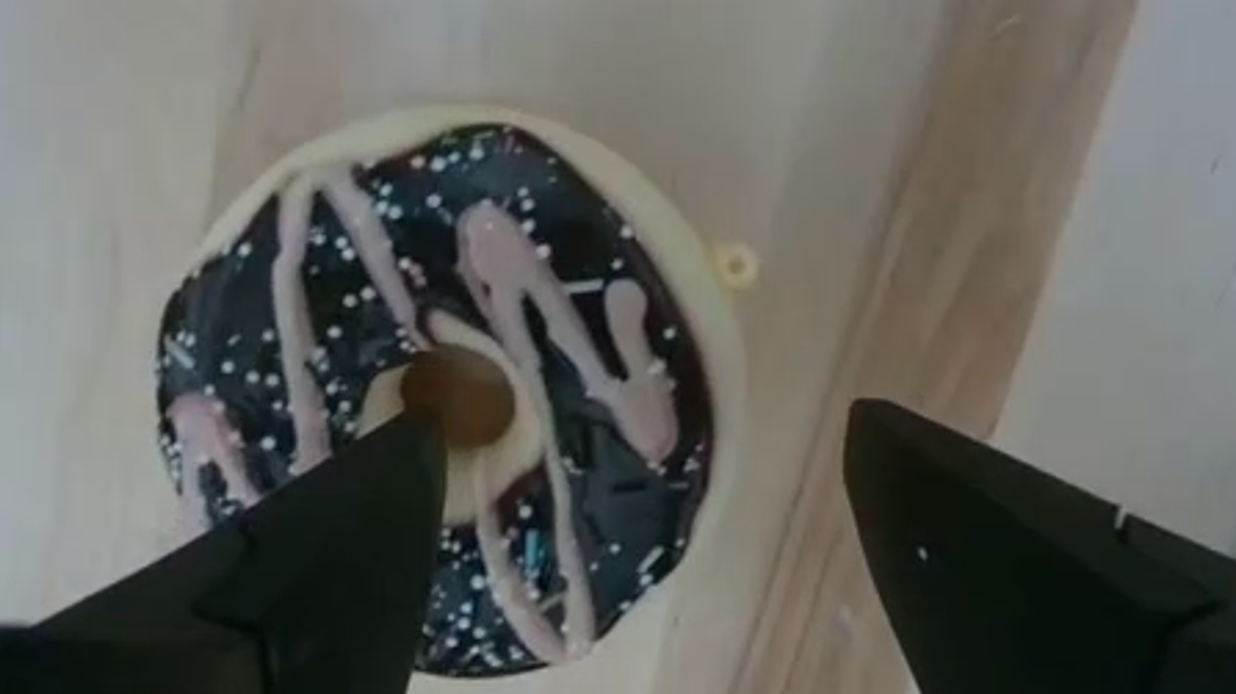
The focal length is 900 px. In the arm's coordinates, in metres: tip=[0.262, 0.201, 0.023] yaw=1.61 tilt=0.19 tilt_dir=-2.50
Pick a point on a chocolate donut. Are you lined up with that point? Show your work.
Chocolate donut: pixel (587, 407)
Where the gripper would land: (658, 430)
Offset right in the picture ≈ -0.009 m
Offset up in the picture ≈ 0.003 m
Picture right, in the arm's axes = (cos(yaw), sin(yaw)) = (cos(1.61), sin(1.61)) = (-0.039, 0.999)
Picture up, in the arm's axes = (-sin(yaw), cos(yaw)) = (-0.999, -0.039)
Move = offset right × picture right + offset up × picture up = -0.009 × (-0.039, 0.999) + 0.003 × (-0.999, -0.039) = (-0.003, -0.009) m
Goal = tip + move = (0.262, 0.201) + (-0.003, -0.009) = (0.259, 0.192) m
Length of the move = √((-0.003)² + (-0.009)²) = 0.009 m
Lined up (within 0.02 m)? 0.009 < 0.02, so yes
